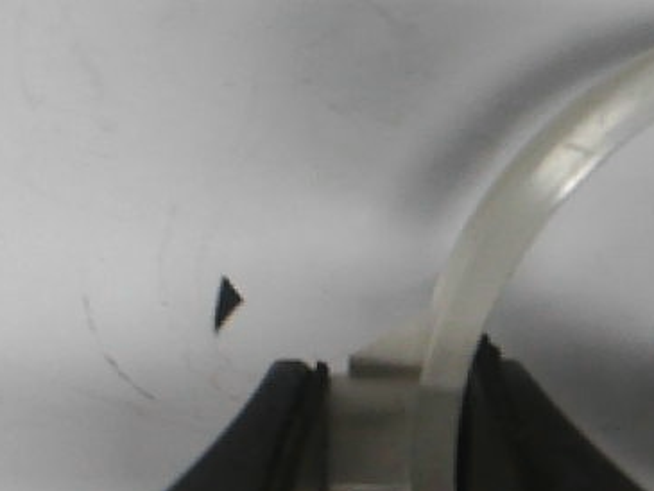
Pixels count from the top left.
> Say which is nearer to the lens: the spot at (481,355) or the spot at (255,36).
the spot at (481,355)
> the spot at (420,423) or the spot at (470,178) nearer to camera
the spot at (420,423)
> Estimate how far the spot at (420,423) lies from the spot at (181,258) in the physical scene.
about 2.5 inches
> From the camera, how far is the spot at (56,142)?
about 6.4 inches
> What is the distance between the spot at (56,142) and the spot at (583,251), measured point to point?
about 3.9 inches
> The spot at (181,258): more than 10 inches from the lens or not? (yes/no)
no
